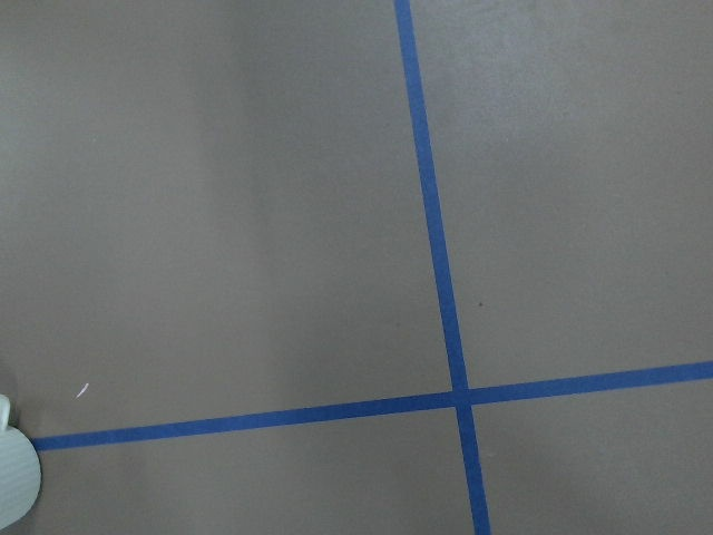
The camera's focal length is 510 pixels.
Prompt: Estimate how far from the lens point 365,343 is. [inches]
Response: 13.3 in.

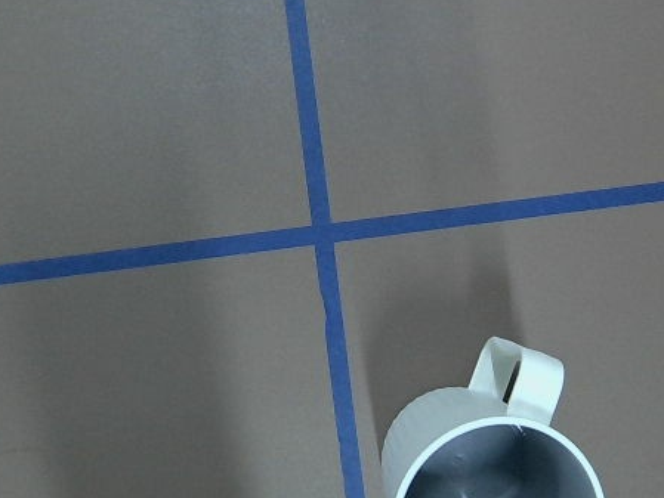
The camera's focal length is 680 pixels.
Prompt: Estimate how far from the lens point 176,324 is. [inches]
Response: 13.8 in.

